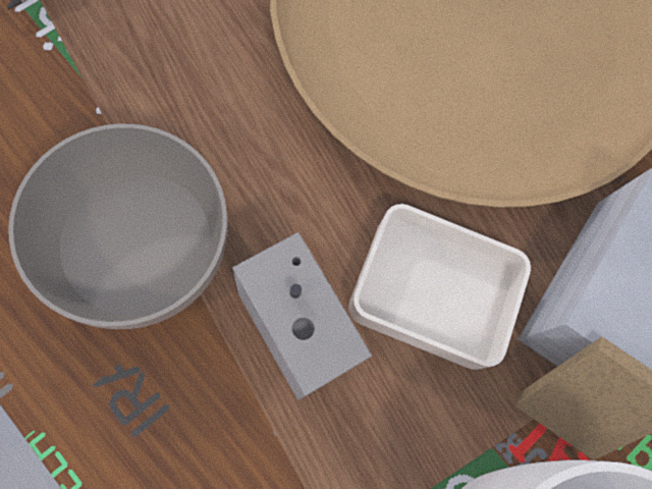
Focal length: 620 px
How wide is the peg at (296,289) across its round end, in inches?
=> 0.2
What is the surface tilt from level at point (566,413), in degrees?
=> 66
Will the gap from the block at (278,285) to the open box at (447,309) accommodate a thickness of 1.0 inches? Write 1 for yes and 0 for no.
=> 0
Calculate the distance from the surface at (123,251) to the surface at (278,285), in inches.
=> 4.3
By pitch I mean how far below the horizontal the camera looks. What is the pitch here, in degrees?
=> 74
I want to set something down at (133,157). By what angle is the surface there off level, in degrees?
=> 69
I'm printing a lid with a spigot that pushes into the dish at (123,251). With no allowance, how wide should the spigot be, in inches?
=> 3.9
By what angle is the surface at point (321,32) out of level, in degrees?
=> 16
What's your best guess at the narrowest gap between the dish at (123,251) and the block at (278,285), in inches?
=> 0.5
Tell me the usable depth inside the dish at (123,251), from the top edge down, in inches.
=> 1.5
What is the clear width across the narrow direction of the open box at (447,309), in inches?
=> 2.4
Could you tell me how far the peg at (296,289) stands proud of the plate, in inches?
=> 0.3
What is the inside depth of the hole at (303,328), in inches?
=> 0.4
